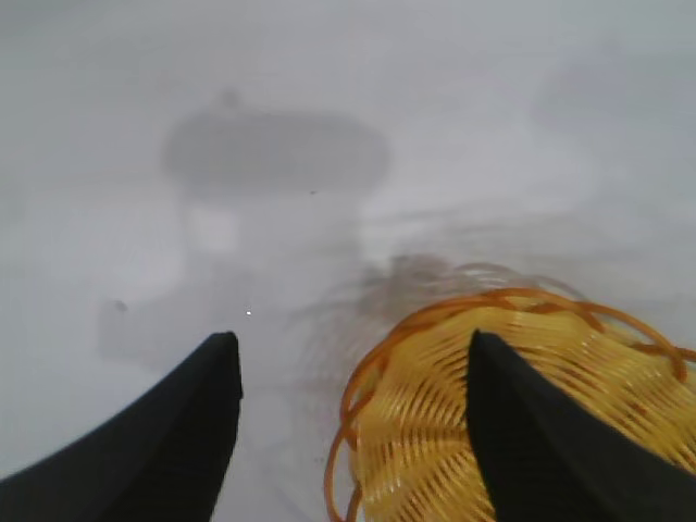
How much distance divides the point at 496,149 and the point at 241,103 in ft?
0.38

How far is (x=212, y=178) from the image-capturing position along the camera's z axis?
0.25 meters

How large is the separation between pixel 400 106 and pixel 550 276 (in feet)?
0.33

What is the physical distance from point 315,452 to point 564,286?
13.0cm

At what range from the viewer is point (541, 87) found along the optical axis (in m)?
0.25

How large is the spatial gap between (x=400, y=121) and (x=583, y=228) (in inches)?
3.61

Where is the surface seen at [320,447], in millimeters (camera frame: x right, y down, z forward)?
(-15, 88, 246)

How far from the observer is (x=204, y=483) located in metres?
0.10

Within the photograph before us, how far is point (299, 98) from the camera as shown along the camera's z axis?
9.88 inches

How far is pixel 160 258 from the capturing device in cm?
25.1

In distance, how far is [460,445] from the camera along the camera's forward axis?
0.23m

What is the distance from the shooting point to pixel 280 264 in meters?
0.25

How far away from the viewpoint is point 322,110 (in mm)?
250

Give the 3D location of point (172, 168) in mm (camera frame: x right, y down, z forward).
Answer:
(-81, -35, 252)

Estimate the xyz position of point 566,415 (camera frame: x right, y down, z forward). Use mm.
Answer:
(33, 26, 87)

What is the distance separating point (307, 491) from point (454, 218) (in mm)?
135

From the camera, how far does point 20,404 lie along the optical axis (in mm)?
252
